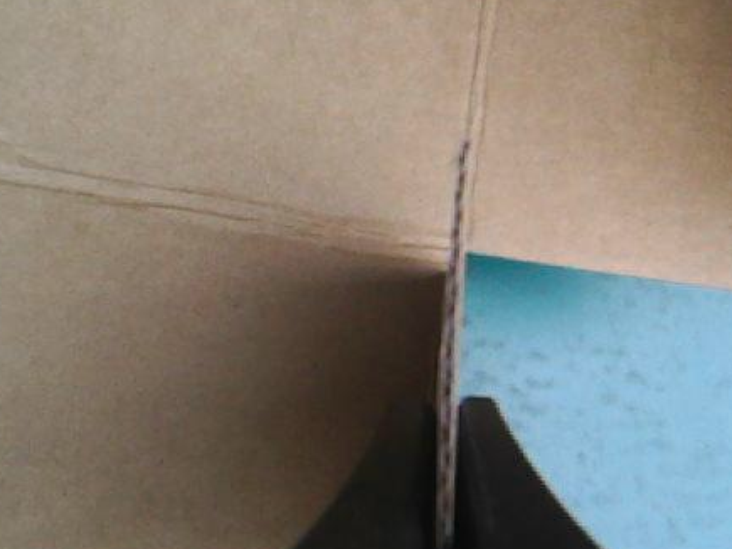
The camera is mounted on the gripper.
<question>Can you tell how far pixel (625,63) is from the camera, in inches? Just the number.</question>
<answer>7.6</answer>
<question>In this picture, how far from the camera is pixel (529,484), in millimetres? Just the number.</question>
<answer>93</answer>
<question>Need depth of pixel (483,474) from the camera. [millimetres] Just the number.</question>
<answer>95</answer>
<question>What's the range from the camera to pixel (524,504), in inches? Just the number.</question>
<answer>3.5</answer>
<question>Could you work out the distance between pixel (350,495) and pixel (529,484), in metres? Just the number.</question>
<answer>0.020</answer>
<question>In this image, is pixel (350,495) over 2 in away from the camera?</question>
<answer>Yes</answer>
